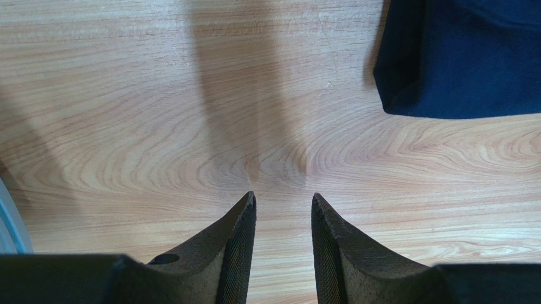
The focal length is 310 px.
Can you tell if pixel (x=265, y=279) is more than 40 cm away from the camera?
[1] Yes
[2] No
2
how far away is pixel (x=323, y=184) from the camera in this shot
[1] 16.0 cm
[2] 7.6 cm
1
Is distance camera to pixel (x=154, y=172) smaller than 22 cm?
[1] Yes
[2] No
1
What's the distance from my viewpoint to pixel (x=496, y=19)?
[1] 10.6 cm
[2] 44.8 cm
[3] 17.1 cm
[4] 27.7 cm
1
Which of pixel (x=394, y=7) and pixel (x=54, y=219) is at the front, depth-wise?
[1] pixel (x=394, y=7)
[2] pixel (x=54, y=219)
1
